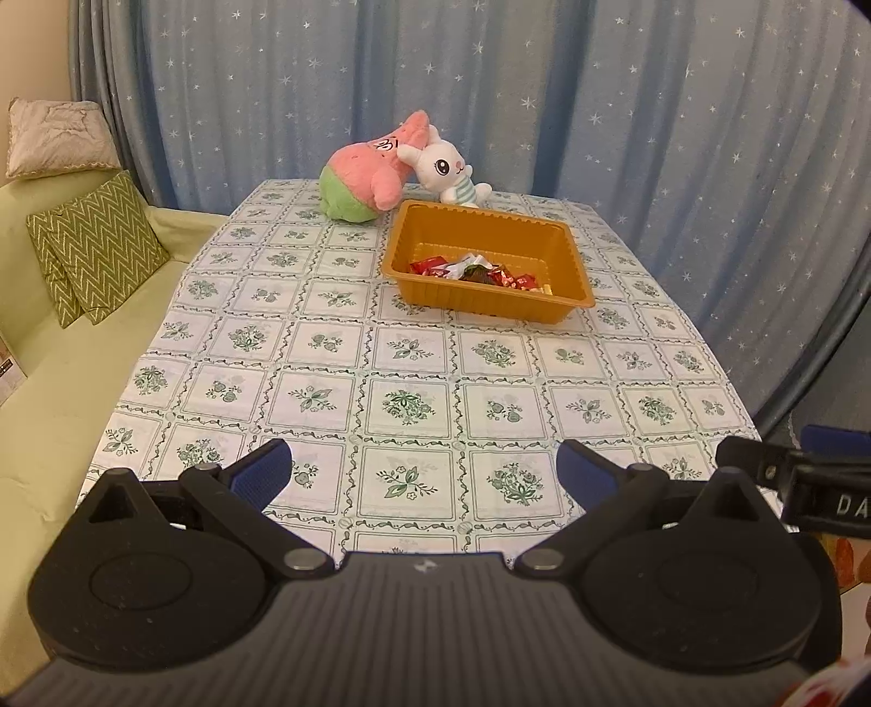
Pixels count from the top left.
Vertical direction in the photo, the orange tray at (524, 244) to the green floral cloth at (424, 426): down.
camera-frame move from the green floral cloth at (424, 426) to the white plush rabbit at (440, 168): 2.6 cm right, 38.2 cm up and 25.7 cm forward
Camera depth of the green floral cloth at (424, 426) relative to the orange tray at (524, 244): closer.
